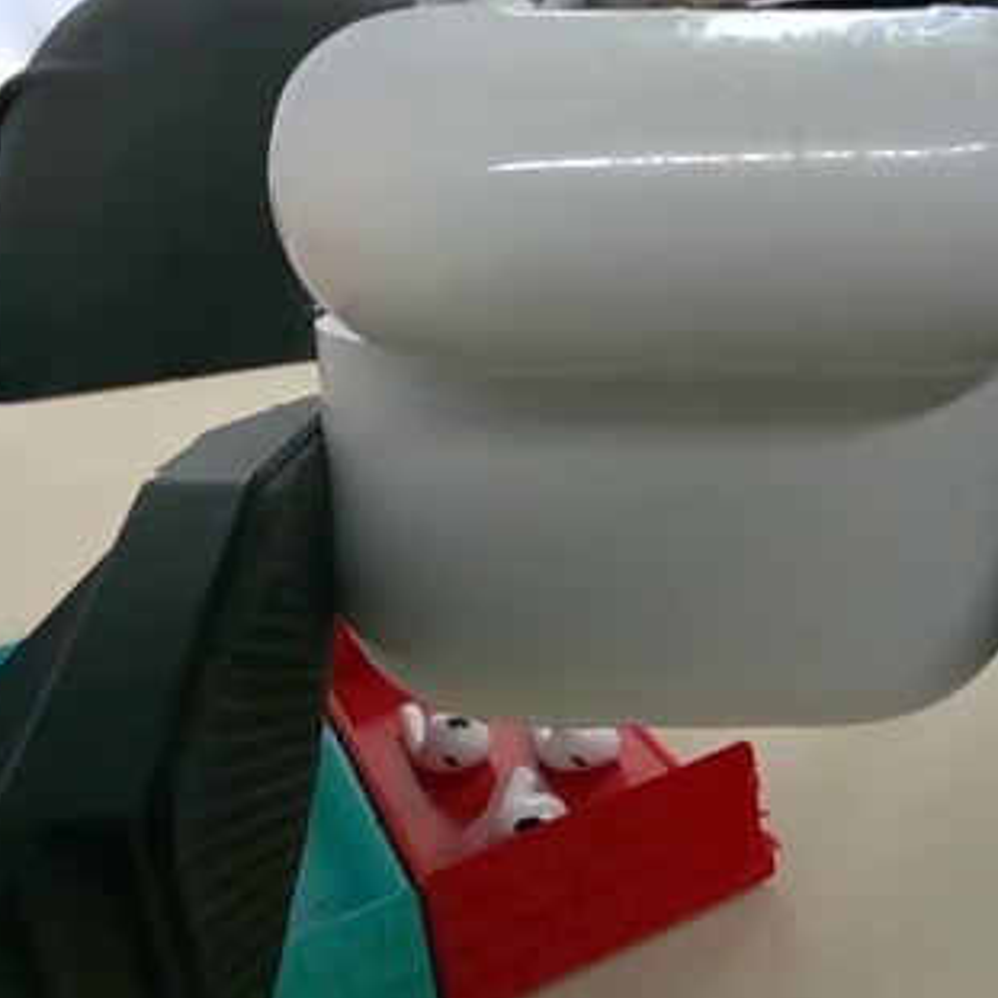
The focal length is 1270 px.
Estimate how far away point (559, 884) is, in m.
0.263
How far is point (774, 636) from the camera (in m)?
0.087
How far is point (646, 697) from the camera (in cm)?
8.9
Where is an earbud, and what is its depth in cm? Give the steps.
Location: (444, 742)
Edges: (402, 738), (489, 738)
Size in the image = 489 − 402 = 87 px
True size ≈ 2.4 cm
Distance = focal length × true size / size in the image = 1270 × 2.4 / 87 = 35.0 cm
